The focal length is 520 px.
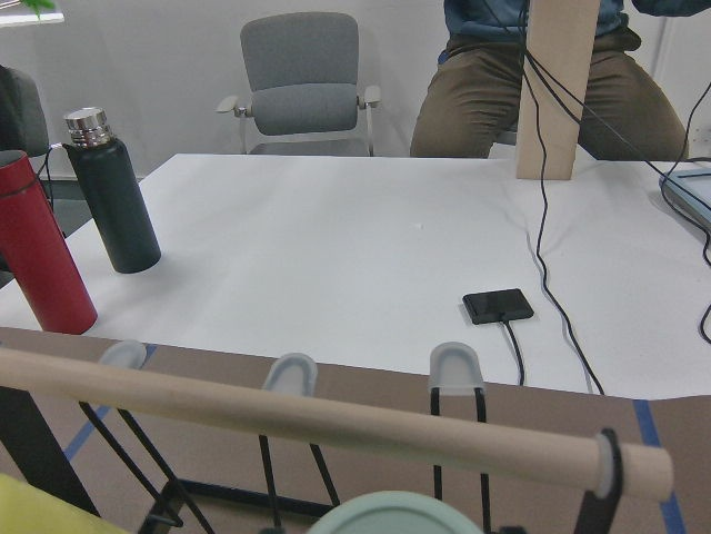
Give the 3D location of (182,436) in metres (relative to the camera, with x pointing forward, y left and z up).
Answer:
(0.380, 0.127, -0.123)

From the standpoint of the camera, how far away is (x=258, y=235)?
0.83 meters

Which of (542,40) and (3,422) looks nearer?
(3,422)

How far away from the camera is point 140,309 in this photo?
0.69 m

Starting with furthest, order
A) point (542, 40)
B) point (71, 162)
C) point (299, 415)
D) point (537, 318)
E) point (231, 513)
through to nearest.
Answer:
point (542, 40) > point (71, 162) > point (537, 318) > point (231, 513) > point (299, 415)

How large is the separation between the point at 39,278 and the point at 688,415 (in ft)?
2.13

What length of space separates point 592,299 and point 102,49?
7.916 feet

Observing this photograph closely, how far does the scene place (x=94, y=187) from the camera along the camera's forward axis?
68.3 centimetres

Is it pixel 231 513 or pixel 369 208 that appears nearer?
pixel 231 513

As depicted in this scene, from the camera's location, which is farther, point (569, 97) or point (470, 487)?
point (569, 97)

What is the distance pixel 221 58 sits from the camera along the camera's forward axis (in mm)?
2219

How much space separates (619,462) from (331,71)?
78.91 inches

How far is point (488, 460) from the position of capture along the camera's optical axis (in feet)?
0.50

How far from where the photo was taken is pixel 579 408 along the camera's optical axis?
37.3 cm

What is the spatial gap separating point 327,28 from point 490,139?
3.429 ft

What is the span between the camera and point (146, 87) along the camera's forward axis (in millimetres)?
2366

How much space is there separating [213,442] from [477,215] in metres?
0.59

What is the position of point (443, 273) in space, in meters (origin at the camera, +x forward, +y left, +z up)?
(0.705, -0.121, -0.005)

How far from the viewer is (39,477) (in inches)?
9.16

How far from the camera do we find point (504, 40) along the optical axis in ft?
3.85

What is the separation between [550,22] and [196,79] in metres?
1.88

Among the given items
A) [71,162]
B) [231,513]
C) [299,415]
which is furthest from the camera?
[71,162]

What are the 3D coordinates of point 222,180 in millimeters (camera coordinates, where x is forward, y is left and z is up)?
(1019, 262, 175)
